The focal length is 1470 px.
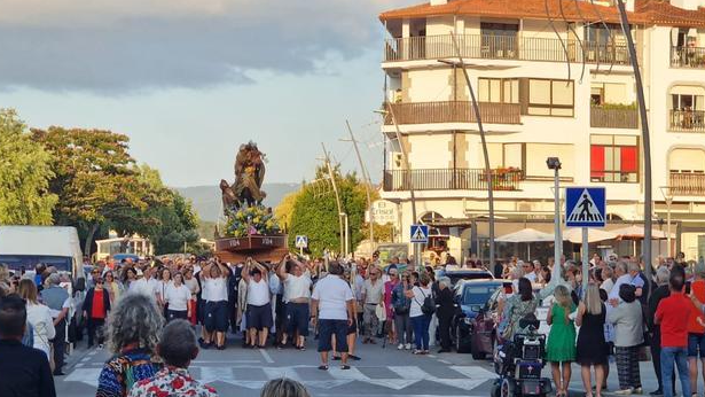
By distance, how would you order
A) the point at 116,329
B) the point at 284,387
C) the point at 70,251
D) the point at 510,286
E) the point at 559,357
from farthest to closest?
1. the point at 70,251
2. the point at 510,286
3. the point at 559,357
4. the point at 116,329
5. the point at 284,387

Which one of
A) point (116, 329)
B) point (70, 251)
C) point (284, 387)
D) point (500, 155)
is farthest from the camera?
point (500, 155)

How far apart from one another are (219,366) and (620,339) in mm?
8156

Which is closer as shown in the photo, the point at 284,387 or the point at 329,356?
the point at 284,387

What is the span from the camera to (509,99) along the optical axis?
67388mm

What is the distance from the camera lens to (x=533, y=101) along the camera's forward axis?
67.8 metres

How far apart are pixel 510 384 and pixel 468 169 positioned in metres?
48.5

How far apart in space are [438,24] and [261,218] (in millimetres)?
31476

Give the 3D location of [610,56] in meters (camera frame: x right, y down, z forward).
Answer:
(11.80, -6.47, 67.64)

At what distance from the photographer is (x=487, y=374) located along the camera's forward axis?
2430cm

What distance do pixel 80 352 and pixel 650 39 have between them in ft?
144

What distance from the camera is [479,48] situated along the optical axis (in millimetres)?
67419

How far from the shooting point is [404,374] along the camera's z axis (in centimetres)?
2422

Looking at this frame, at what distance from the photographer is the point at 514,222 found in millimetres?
65478

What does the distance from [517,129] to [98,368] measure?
4374cm

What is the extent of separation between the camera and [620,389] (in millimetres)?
20435

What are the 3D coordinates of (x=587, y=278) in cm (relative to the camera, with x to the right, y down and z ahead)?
(352, 119, 2207)

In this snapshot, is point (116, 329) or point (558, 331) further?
point (558, 331)

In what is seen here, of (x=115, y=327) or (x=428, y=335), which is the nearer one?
(x=115, y=327)

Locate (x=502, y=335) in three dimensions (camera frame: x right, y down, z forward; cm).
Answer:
(208, 190, 2039)

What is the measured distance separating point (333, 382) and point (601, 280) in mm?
6437

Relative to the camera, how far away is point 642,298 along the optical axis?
80.4 feet

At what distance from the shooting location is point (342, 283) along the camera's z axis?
2524 centimetres
